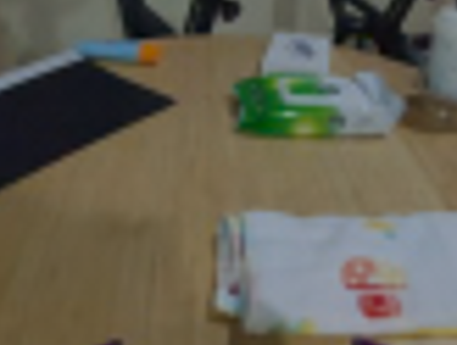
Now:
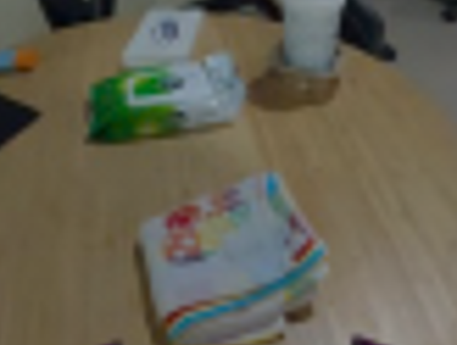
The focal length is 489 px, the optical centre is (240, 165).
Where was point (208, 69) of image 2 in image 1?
[360, 83]
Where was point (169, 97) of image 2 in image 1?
[329, 100]
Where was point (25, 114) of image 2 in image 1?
[156, 99]
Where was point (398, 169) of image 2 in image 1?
out of view
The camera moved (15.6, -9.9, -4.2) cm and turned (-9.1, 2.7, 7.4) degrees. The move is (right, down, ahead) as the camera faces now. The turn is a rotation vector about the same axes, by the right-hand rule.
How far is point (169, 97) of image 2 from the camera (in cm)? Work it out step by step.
Match in image 1: (329, 100)
Lens distortion: small
Corrected for the turn = (329, 100) rotated by (9.1, -2.7, -7.4) degrees = (294, 10)
Parallax in x = 294 − 169 = 125 px
Pixels from centre = 294 − 240 = 54 px
Depth = (focal length × move right − pixels from centre × move ahead) / parallax = (489 × 15.6 − 54 × (-4.2)) / 125 = (7628.4 − (-226.8)) / 125 = 7855.2 / 125 = 62.8 cm
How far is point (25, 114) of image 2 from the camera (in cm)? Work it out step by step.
Match in image 1: (156, 99)
Lens distortion: too large to triangulate
Depth by eye ≈ 67.0 cm
